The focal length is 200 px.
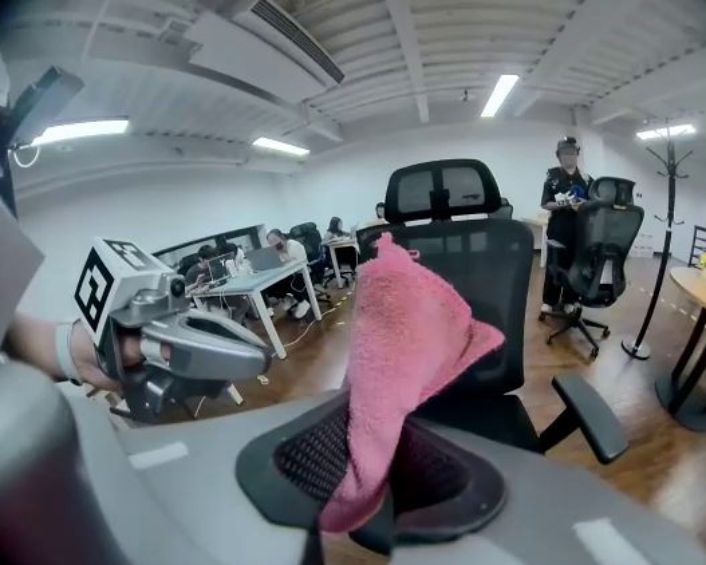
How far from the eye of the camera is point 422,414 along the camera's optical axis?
18.85 inches

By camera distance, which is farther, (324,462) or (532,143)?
(532,143)

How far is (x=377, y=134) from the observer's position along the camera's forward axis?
10.394 feet

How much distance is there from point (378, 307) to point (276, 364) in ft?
5.966

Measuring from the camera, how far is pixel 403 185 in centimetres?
51.6

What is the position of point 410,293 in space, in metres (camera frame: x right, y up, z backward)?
(0.028, -0.005, -0.096)

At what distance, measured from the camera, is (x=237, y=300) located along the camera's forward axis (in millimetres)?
2145

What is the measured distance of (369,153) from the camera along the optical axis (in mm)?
3337

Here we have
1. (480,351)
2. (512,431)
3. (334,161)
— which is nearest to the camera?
(480,351)

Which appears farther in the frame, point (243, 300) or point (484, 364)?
point (243, 300)

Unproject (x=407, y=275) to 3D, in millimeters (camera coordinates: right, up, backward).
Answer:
(28, 4, -99)

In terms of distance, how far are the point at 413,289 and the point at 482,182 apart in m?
0.525

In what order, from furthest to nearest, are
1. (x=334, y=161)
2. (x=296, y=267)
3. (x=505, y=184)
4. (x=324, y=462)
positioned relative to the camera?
(x=334, y=161), (x=505, y=184), (x=296, y=267), (x=324, y=462)

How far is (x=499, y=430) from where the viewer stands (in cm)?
35.4

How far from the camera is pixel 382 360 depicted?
0.089 meters

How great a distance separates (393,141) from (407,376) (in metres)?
3.999

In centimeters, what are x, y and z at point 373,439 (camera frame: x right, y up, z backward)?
(0.8, -7.2, -7.7)

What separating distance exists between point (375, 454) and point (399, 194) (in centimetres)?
56.7

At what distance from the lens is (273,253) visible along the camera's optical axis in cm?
178.9

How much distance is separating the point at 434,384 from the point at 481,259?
45.9 centimetres

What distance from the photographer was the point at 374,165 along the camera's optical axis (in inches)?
132.54

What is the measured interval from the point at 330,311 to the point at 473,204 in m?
2.156

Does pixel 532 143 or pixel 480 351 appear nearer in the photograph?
pixel 480 351
